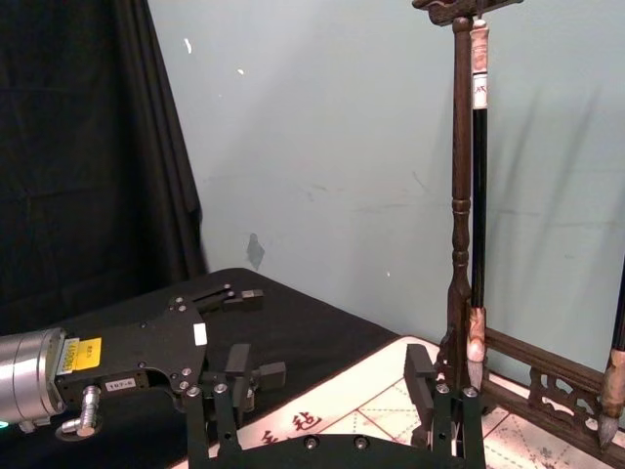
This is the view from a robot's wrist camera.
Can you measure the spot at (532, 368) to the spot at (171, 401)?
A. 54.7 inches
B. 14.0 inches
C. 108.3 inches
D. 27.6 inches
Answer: B.
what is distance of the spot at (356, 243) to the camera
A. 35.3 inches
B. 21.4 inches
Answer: B.
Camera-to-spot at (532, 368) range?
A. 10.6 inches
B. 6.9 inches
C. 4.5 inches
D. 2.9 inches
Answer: A.
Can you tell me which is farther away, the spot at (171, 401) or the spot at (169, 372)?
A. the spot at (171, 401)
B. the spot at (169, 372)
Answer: A.
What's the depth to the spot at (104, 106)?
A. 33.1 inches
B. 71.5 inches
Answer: A.
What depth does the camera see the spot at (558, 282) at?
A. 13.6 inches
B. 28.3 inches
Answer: A.
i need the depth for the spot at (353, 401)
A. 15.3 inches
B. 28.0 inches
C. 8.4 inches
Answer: A.
